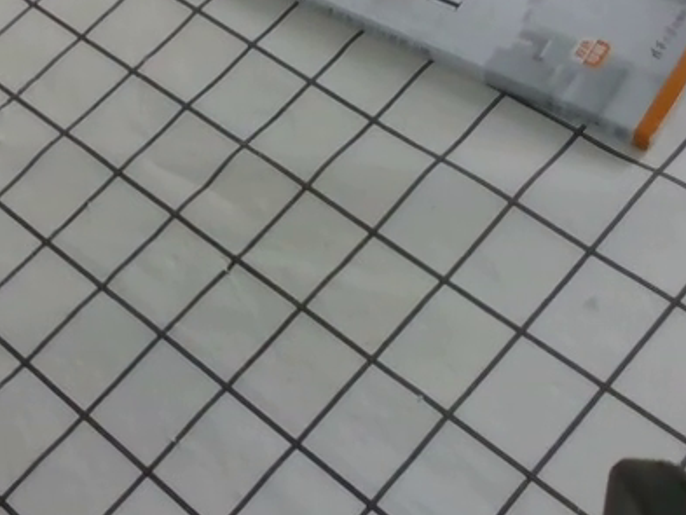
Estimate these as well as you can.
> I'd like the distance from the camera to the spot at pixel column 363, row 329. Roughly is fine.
~45 centimetres
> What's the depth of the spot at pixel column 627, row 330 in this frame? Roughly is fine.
~44 centimetres
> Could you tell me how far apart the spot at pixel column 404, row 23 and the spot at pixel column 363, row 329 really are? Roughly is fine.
~16 centimetres
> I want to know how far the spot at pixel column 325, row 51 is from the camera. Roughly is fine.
~53 centimetres
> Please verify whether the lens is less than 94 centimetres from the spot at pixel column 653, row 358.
Yes
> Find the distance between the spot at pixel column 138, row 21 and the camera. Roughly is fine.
~55 centimetres
